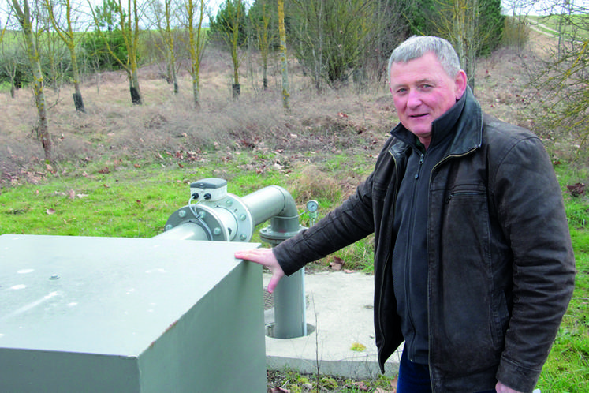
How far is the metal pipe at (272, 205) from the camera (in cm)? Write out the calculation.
Opposite edges: (247, 209), (293, 199)
True span ~ 27.4 cm
Apparent span = sqrt((293 - 247)**2 + (209 - 199)**2) = 47 px
Focal length ~ 490 px
Depth = focal length * true span / apparent span = 490 * 27.4 / 47 = 285.7 cm
